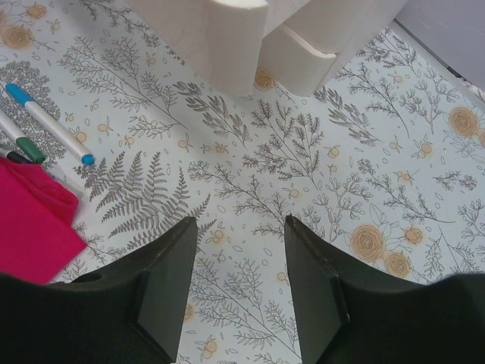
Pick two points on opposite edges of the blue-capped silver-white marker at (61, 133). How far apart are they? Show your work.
Real size ≈ 12.9 cm
Edges: (7, 83), (93, 163)
Apparent size = √((93 - 7)² + (163 - 83)²) = 117 px
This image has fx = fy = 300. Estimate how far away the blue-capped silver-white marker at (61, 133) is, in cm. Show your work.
Depth = focal length × real size / apparent size = 300 × 12.9 / 117 = 33.1 cm
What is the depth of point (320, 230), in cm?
32.4
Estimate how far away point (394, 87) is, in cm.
36.9
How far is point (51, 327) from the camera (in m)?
0.044
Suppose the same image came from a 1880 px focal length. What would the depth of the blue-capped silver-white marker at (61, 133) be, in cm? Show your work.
Depth = focal length × real size / apparent size = 1880 × 12.9 / 117 = 207.3 cm
